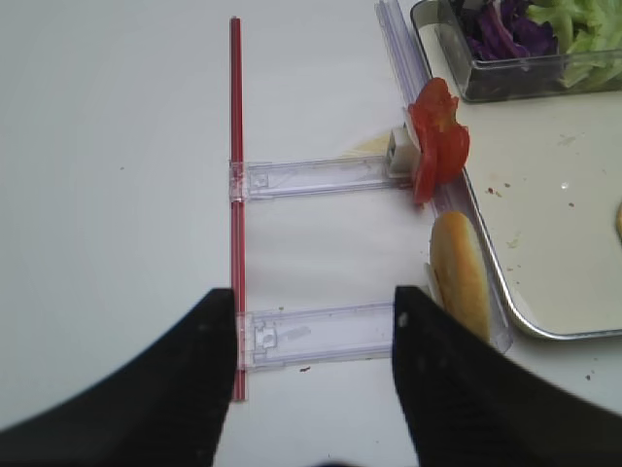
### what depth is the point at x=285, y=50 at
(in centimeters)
Looking through the camera, the point at x=285, y=50 is about 50.0 cm away.

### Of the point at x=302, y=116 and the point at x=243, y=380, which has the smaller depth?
Comparing the point at x=302, y=116 and the point at x=243, y=380, the smaller distance from the camera belongs to the point at x=243, y=380.

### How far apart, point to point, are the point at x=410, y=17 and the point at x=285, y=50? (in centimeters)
The point at x=410, y=17 and the point at x=285, y=50 are 13.2 cm apart.

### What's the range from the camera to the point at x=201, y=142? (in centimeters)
Seen from the camera, the point at x=201, y=142 lies at a depth of 43.2 cm.

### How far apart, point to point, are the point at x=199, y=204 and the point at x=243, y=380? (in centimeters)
The point at x=199, y=204 and the point at x=243, y=380 sit about 14.9 cm from each other.

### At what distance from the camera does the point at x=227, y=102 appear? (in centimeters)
The range from the camera to the point at x=227, y=102 is 45.9 cm.

